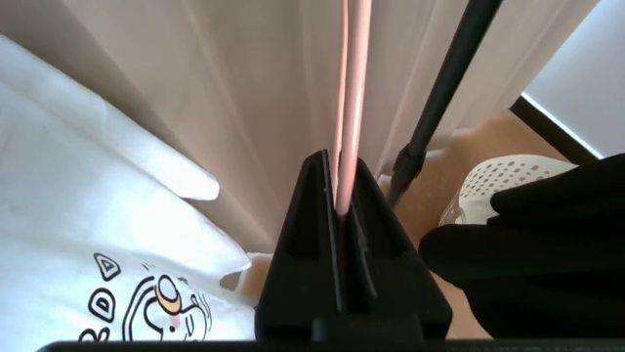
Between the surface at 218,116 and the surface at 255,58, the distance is 11.4 centimetres.
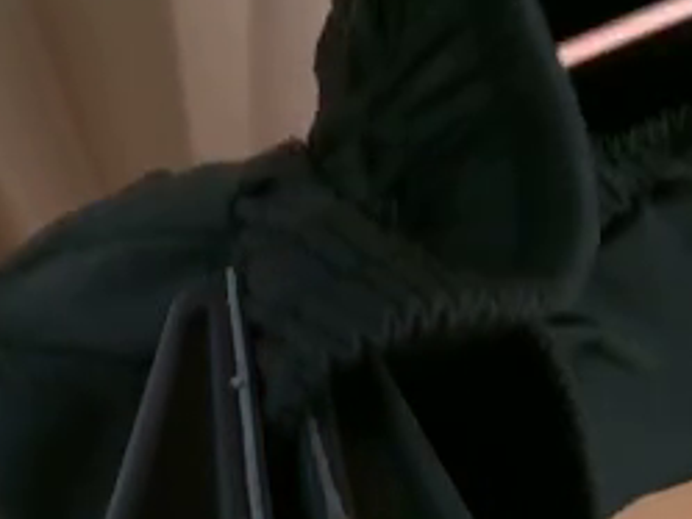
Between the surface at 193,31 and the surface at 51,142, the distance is 17.9 centimetres.
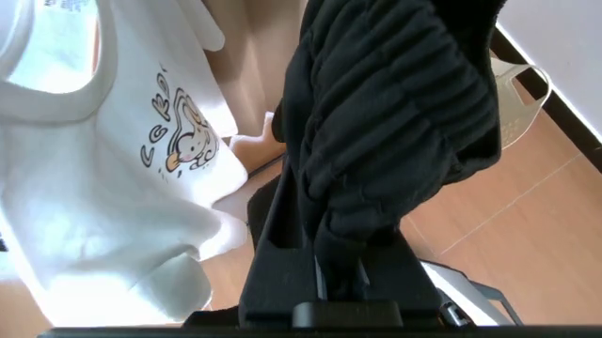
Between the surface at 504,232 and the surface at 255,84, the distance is 111.5 centimetres.
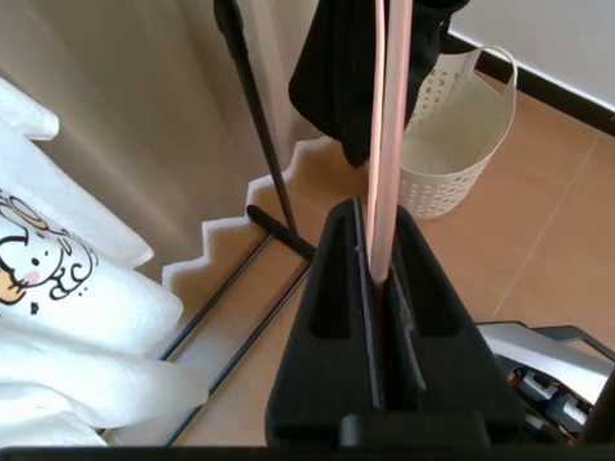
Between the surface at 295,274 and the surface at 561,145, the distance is 98.0 centimetres.
